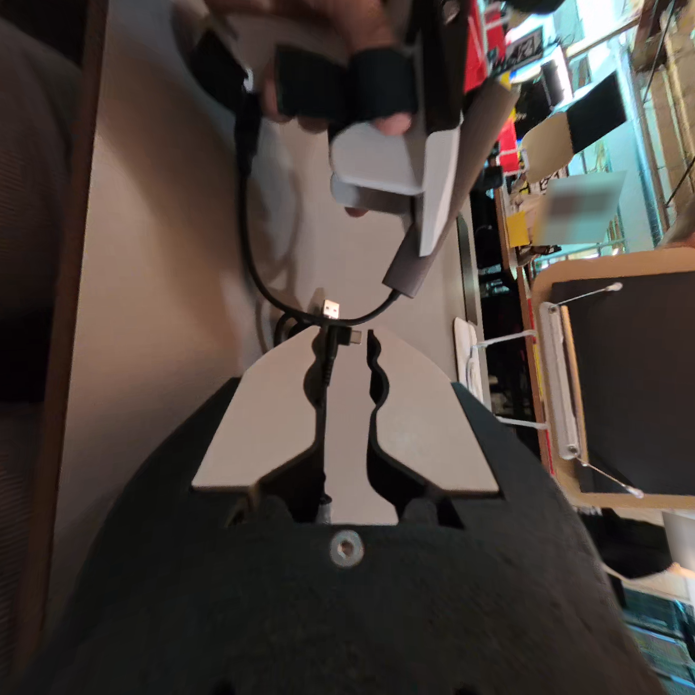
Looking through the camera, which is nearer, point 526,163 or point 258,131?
point 258,131

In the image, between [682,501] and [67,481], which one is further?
[682,501]

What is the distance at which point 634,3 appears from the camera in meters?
4.413

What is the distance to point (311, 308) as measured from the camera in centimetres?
20.5

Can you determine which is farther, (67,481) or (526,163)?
(526,163)

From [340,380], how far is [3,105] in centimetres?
24.5

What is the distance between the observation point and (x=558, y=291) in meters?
0.412

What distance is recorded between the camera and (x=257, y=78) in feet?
0.467

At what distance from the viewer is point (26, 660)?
0.275 ft

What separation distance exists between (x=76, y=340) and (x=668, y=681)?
22.346 ft

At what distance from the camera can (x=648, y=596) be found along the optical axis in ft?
14.544

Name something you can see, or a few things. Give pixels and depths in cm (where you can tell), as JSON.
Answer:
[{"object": "angled black plug", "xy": [333, 348], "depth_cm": 15.5}, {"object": "cable", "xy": [251, 264]}, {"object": "silver USB plug", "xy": [331, 309]}, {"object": "adapter", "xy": [409, 270], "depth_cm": 16.6}, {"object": "wood-rimmed dark panel", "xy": [620, 376], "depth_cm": 38.8}]

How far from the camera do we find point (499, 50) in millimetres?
2087

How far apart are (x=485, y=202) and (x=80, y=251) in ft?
7.116

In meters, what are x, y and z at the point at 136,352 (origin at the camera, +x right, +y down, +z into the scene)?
(-0.084, 0.002, 0.116)

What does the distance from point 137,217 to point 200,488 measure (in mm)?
117

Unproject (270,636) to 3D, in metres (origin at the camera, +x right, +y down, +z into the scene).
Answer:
(-0.011, 0.041, 0.041)

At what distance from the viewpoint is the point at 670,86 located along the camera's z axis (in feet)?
14.780
